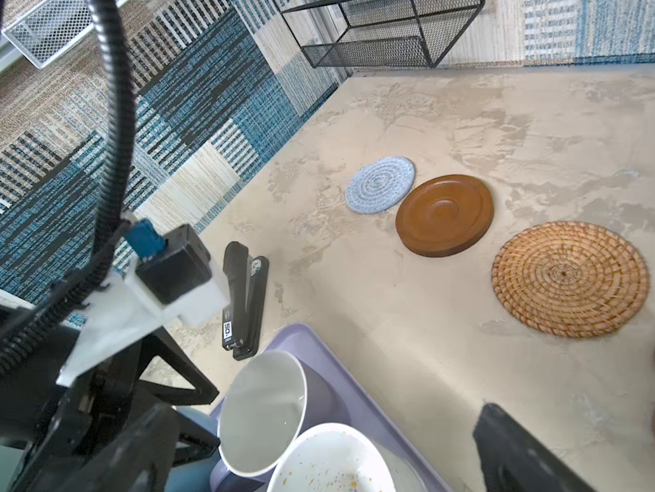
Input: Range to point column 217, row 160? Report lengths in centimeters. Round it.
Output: 72 centimeters.
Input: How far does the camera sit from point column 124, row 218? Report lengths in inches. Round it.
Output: 6 inches.
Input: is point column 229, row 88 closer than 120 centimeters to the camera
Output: Yep.
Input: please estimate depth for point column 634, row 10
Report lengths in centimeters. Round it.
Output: 36 centimeters.
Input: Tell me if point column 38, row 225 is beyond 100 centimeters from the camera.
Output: Nope.
